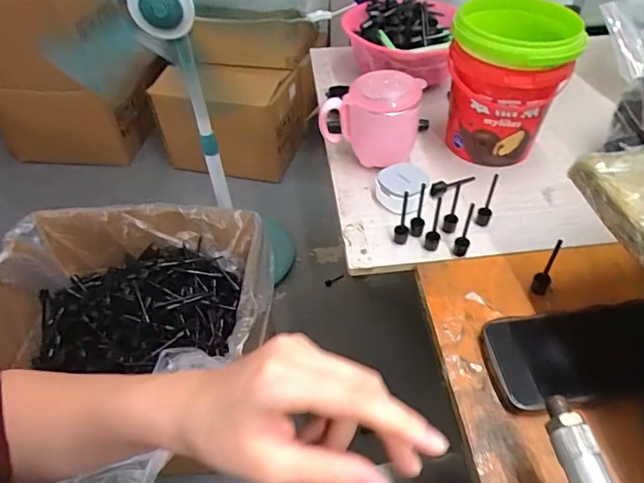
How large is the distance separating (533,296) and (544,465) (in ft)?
0.495

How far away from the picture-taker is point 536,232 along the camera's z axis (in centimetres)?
46.3

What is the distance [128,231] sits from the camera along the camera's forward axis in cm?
94.7

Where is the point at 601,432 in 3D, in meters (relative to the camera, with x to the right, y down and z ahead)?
(0.202, 0.138, 0.317)

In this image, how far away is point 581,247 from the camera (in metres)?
0.443

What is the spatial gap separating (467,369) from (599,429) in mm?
101

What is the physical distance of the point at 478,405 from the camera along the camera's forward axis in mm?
341

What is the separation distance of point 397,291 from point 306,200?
586mm

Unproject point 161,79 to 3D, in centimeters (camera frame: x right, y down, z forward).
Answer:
(-52.0, -52.9, 156.2)

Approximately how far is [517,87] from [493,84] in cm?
2.4

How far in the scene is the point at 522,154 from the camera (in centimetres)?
53.6

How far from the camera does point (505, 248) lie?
0.447 metres

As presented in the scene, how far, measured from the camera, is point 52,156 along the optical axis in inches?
72.63

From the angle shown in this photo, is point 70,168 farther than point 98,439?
Yes

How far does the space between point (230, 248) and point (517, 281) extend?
2.039ft

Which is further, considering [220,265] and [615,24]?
[220,265]

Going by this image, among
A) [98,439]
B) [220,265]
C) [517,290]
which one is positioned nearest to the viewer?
[98,439]

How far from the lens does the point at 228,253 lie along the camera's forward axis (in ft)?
3.048

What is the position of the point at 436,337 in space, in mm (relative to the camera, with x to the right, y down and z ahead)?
(98, 81, 385)

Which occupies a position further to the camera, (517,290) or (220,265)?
(220,265)

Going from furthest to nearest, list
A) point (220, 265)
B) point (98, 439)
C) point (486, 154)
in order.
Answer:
1. point (220, 265)
2. point (486, 154)
3. point (98, 439)

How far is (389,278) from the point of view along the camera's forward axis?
126.9 centimetres

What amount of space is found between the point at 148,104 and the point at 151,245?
0.890m
